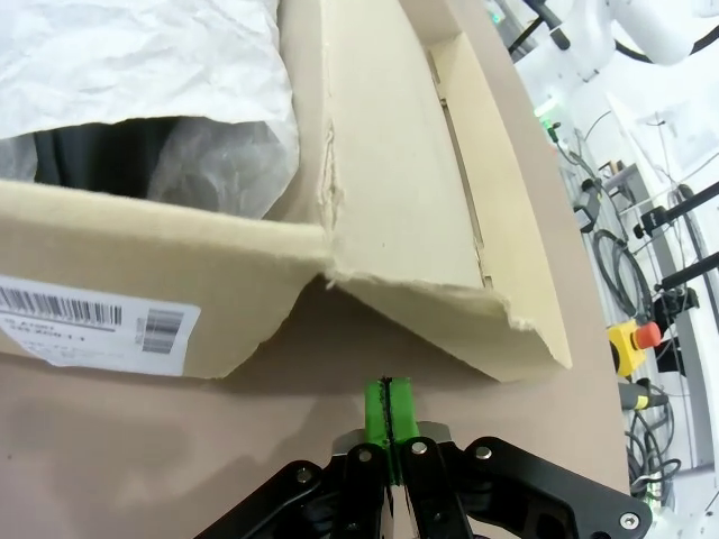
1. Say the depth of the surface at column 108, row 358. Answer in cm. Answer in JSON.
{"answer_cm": 10.1}
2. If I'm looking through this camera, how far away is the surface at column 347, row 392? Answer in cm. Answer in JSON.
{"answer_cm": 19.1}
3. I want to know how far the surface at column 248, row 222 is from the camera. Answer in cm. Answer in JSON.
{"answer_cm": 5.8}
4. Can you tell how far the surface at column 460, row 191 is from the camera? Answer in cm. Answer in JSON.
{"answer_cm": 27.4}
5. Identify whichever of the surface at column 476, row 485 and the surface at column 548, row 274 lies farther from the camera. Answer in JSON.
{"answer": "surface at column 548, row 274"}
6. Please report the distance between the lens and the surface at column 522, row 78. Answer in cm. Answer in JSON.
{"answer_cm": 65.7}
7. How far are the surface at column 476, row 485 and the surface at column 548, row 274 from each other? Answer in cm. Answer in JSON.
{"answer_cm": 19.4}
